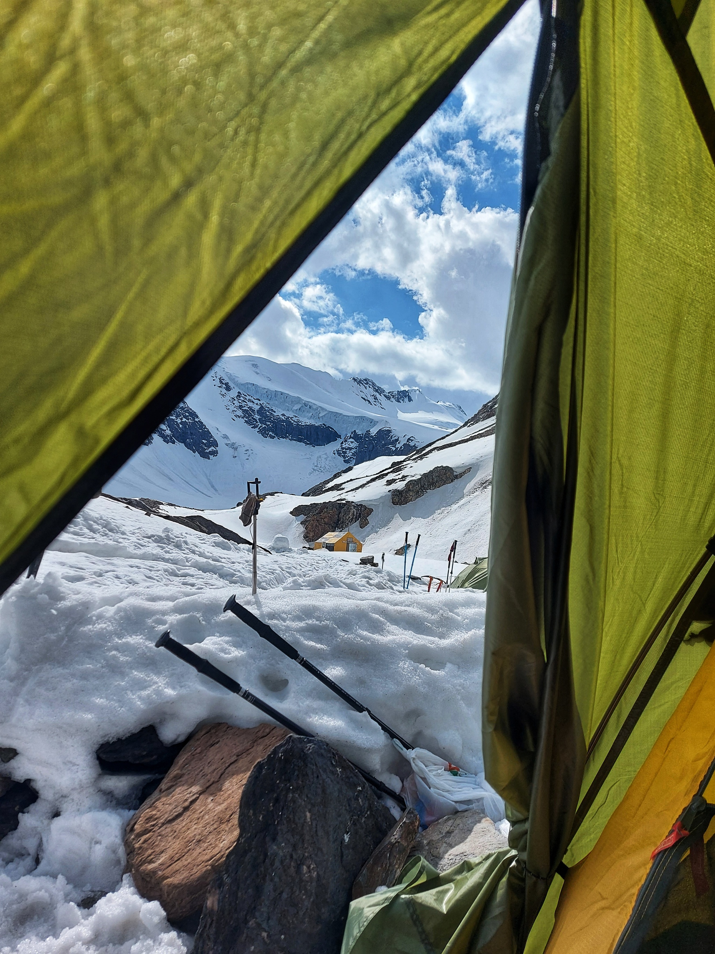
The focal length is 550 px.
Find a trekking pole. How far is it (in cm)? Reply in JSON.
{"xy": [256, 700], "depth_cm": 127.3}
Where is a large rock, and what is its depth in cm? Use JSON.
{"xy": [193, 816], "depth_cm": 115.3}
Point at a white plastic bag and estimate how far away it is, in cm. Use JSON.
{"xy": [445, 788], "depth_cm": 127.9}
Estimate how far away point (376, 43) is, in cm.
55.6
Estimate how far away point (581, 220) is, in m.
0.647
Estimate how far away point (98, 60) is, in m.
0.464
